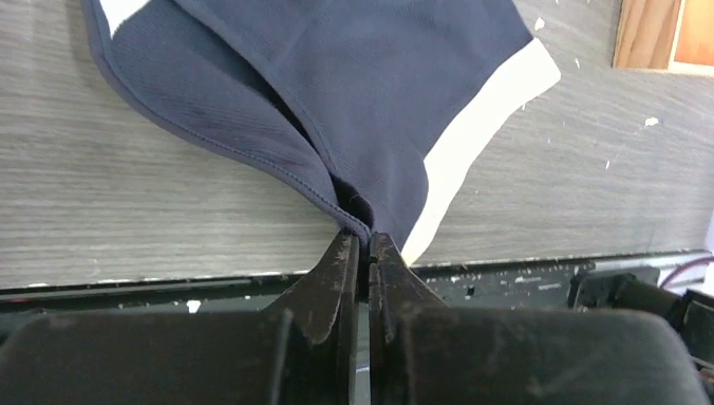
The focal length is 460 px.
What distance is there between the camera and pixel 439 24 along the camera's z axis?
0.278 meters

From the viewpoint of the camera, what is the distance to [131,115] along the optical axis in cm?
20.1

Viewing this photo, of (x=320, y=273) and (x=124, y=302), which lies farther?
(x=124, y=302)

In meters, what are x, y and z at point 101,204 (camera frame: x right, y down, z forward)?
(-0.113, 0.001, 0.204)

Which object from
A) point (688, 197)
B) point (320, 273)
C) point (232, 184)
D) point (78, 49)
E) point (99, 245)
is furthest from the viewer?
point (688, 197)

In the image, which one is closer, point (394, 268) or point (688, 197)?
point (394, 268)

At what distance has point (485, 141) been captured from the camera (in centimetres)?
33.1

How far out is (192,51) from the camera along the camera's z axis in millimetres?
204

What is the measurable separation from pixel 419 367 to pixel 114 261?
0.705 feet

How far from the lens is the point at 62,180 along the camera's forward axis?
7.59 inches

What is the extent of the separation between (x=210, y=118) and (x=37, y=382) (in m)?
0.190

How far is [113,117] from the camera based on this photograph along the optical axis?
0.197 meters

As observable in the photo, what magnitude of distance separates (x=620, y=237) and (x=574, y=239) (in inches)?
3.99

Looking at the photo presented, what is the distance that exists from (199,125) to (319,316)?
0.154 metres

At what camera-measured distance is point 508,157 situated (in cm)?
35.6

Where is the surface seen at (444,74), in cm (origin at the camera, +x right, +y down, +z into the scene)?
(5.7, -8.3, 29.4)

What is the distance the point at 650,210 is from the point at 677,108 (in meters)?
0.122

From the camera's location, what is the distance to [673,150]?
0.528 m

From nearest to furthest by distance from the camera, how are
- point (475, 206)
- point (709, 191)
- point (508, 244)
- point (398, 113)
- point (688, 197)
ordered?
point (398, 113) → point (475, 206) → point (508, 244) → point (688, 197) → point (709, 191)

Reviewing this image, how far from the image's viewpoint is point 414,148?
0.953ft

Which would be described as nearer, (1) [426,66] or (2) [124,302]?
(2) [124,302]

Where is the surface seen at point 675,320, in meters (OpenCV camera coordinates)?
(0.318, 0.118, 0.447)

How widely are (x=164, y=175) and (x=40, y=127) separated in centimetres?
5.1
